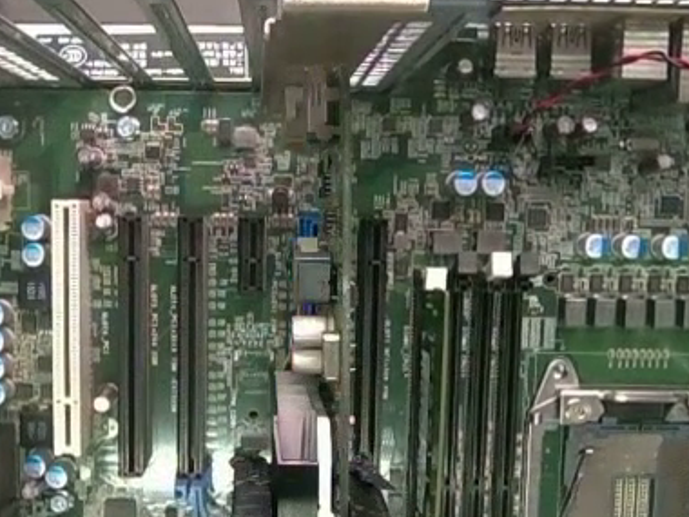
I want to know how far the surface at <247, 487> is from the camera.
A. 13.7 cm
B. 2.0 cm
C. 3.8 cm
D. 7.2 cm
A
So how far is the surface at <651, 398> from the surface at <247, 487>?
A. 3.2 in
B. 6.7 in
B
